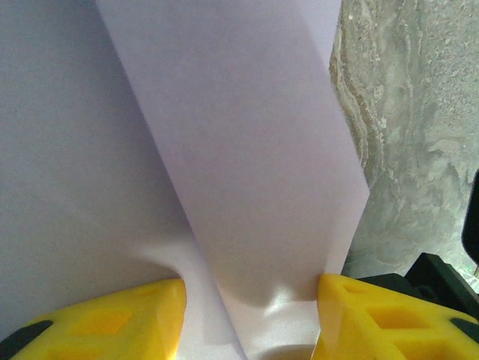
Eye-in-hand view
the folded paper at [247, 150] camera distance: 0.081 metres.
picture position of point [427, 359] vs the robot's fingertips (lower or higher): Lower.
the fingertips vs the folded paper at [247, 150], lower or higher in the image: Lower.
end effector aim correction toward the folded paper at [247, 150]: Left: 0.000 metres and up: 0.044 metres.
